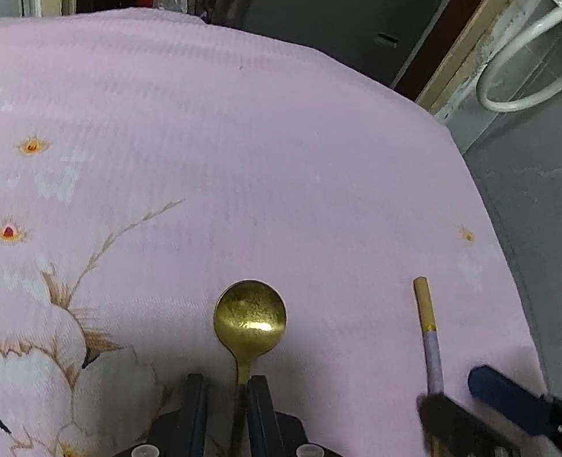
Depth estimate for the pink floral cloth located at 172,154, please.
Its depth is about 0.163 m.
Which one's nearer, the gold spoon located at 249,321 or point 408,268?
The gold spoon located at 249,321 is closest.
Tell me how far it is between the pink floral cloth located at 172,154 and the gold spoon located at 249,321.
Straight line: 0.089 m.
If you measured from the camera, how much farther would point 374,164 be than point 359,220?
Roughly 0.033 m.
